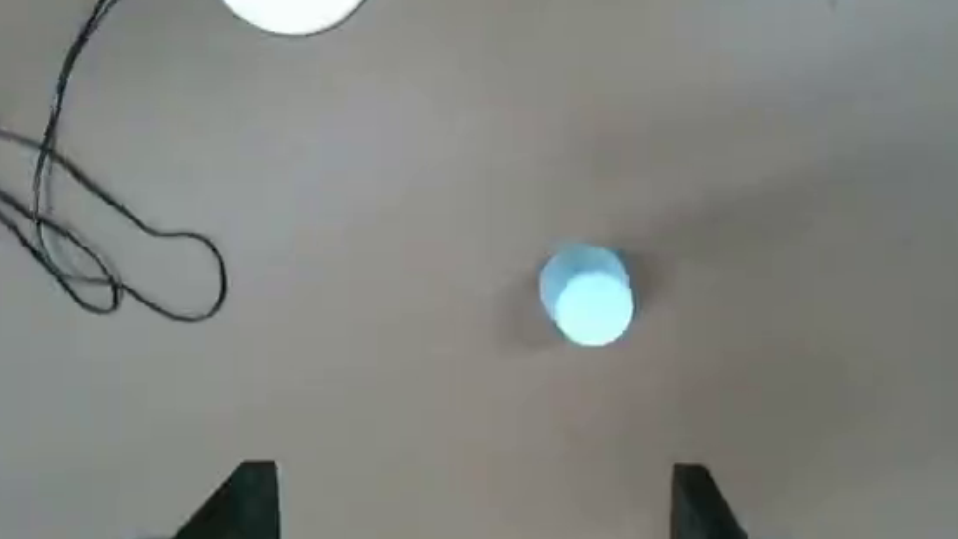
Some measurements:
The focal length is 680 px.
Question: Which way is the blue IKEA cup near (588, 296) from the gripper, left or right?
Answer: To center on the blue IKEA cup near (588, 296), the arm must translate right.

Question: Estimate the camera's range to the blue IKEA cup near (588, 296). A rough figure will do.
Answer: Measured from the camera, the blue IKEA cup near (588, 296) is 497 mm away.

